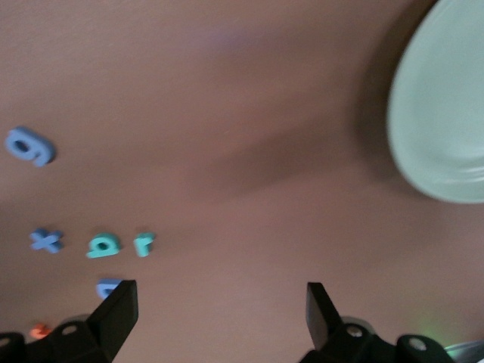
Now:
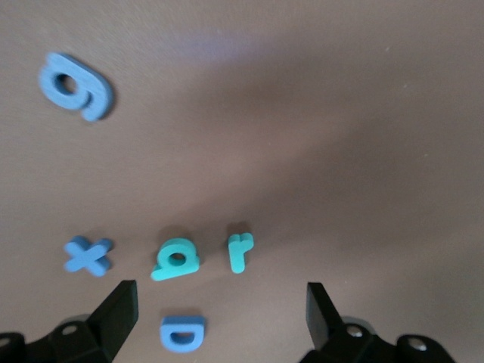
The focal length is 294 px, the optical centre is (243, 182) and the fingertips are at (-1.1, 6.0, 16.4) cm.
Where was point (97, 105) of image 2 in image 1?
[43, 157]
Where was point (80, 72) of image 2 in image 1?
[31, 139]
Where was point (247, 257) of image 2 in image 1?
[150, 247]
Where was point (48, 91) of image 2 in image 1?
[10, 150]
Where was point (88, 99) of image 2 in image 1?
[36, 154]
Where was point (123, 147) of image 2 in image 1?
[63, 179]
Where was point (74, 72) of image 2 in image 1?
[27, 140]
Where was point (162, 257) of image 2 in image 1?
[93, 244]
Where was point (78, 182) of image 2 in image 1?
[36, 198]
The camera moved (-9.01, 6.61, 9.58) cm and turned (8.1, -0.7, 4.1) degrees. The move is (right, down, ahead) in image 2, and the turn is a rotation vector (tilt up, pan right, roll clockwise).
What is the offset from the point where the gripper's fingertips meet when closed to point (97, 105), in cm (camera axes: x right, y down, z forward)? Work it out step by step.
Match in image 1: (43, 157)
Lens distortion: small
With the camera's turn undone = (43, 157) rotated by (-8.1, 0.7, -4.1) degrees = (48, 213)
Shift in y = 213 - 105 = 108 px
Pixels from centre = 213 - 182 = 31 px
Depth = (focal length * move down - pixels from centre * move ahead) / shift = (294 * 6.61 - 31 * 9.58) / 108 = (1943.34 - 296.98) / 108 = 1646.36 / 108 = 15.2 cm
Right of the camera ≈ -7.7 cm
Down from the camera ≈ -4.0 cm
Offset = (right, down, depth) - fingertips = (-7.7, -4.0, 15.2) - (-1.1, 6.0, 16.4) = (-6.6, -10.0, -1.2) cm
If I closed now, would that point be between the fingertips? no
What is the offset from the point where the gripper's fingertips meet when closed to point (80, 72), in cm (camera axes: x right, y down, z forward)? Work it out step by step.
Match in image 1: (31, 139)
Lens distortion: small
With the camera's turn undone = (31, 139) rotated by (-8.1, 0.7, -4.1) degrees = (37, 196)
Shift in y = 196 - 72 = 124 px
Pixels from centre = 196 - 182 = 14 px
Depth = (focal length * move down - pixels from centre * move ahead) / shift = (294 * 6.61 - 14 * 9.58) / 124 = (1943.34 - 134.12) / 124 = 1809.22 / 124 = 14.6 cm
Right of the camera ≈ -8.2 cm
Down from the camera ≈ -5.6 cm
Offset = (right, down, depth) - fingertips = (-8.2, -5.6, 14.6) - (-1.1, 6.0, 16.4) = (-7.1, -11.6, -1.8) cm
If I closed now, would that point be between the fingertips? no
